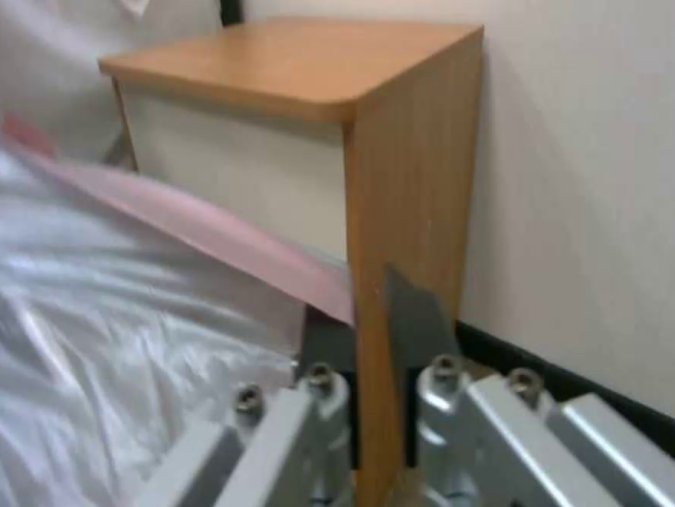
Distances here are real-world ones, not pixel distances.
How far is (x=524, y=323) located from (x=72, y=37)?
0.75m

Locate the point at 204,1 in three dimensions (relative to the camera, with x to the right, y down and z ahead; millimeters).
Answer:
(-240, -339, 668)

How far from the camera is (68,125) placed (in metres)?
0.51

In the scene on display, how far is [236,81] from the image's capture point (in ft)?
1.13

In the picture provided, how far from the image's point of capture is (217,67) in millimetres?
396

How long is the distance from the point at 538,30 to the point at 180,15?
1.803 ft

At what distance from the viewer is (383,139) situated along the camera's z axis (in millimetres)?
331

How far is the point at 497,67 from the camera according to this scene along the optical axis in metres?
0.51

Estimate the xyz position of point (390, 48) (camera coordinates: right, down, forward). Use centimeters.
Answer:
(5.9, -17.2, 41.5)

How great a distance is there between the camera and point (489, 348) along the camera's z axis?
2.223 ft

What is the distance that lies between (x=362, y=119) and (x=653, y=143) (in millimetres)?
387

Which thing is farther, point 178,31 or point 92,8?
point 178,31

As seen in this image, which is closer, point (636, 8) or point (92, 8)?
point (636, 8)

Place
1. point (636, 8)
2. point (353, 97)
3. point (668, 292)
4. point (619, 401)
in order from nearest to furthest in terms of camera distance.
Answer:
point (353, 97) → point (636, 8) → point (668, 292) → point (619, 401)

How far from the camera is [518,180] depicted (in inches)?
21.54

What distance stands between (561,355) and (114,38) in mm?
786

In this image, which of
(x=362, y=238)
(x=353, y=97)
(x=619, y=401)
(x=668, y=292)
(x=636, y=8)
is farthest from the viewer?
(x=619, y=401)

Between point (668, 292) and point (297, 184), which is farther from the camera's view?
point (668, 292)

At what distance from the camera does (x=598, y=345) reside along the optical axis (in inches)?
22.08

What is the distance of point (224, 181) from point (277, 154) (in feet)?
0.31

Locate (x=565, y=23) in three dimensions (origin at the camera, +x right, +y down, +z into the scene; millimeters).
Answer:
(279, -212, 450)

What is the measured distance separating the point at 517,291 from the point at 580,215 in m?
0.14

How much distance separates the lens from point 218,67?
396mm
